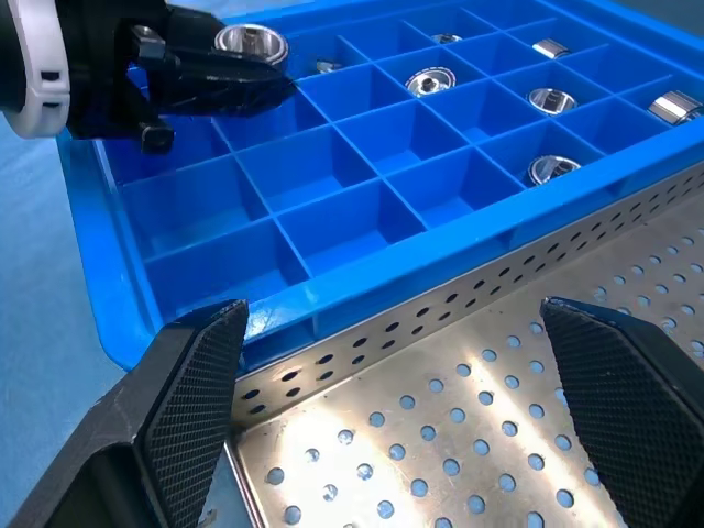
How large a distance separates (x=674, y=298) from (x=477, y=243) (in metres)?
0.140

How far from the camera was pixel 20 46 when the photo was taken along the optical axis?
0.451 feet

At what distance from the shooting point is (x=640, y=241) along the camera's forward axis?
0.252 metres

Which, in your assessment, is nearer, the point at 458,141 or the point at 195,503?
the point at 195,503

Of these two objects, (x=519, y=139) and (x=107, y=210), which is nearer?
(x=107, y=210)

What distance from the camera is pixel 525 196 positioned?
0.601 ft

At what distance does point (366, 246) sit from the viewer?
0.769 feet

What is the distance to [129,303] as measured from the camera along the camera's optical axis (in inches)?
5.50

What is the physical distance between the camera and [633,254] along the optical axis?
0.807 feet

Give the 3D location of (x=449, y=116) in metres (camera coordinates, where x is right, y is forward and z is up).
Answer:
(0.066, 0.284, 0.097)

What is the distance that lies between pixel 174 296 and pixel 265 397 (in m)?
0.066

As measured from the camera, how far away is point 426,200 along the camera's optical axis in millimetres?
245

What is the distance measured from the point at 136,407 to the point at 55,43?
0.140m

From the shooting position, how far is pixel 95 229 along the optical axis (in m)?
0.158

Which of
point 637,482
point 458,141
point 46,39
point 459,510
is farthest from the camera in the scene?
point 458,141

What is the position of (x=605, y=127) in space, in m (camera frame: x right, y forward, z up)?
(0.167, 0.281, 0.089)

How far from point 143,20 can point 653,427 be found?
20.3 cm

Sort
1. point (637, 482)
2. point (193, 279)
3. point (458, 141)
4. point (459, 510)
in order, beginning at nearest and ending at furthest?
1. point (637, 482)
2. point (459, 510)
3. point (193, 279)
4. point (458, 141)

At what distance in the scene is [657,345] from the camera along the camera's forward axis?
2.82 inches

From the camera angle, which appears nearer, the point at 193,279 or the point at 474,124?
the point at 193,279

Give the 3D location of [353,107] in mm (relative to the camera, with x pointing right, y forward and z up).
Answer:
(4, 303, 110)

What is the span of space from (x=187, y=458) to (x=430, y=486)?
0.130 meters

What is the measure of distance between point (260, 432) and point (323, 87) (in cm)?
21.1
